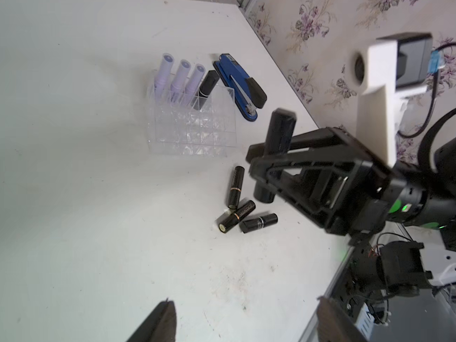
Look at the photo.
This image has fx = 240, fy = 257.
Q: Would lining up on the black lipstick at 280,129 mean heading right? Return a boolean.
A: True
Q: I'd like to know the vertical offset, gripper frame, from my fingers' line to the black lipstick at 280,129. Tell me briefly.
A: 1.4 inches up in the tool frame.
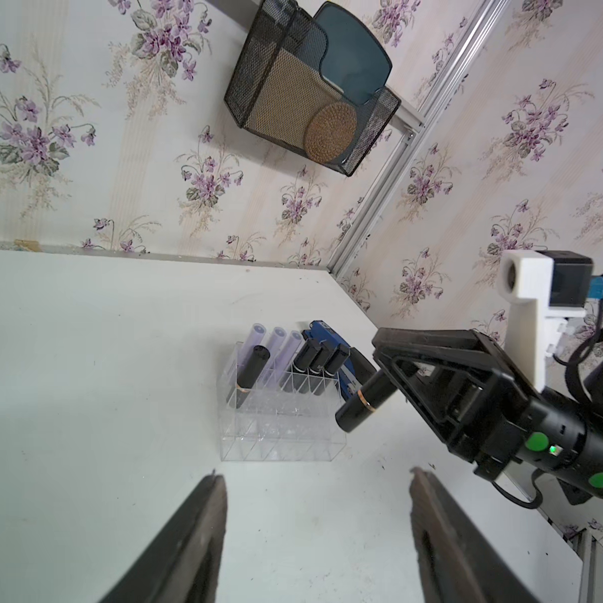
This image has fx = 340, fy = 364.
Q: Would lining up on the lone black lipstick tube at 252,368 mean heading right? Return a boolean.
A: False
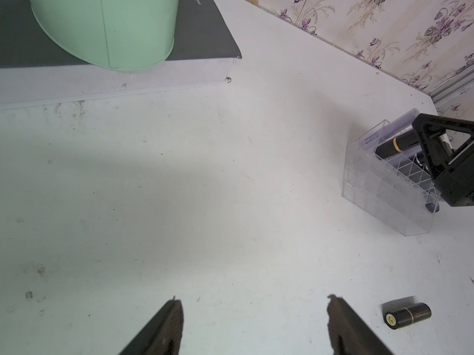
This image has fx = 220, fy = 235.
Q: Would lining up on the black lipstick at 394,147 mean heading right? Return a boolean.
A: True
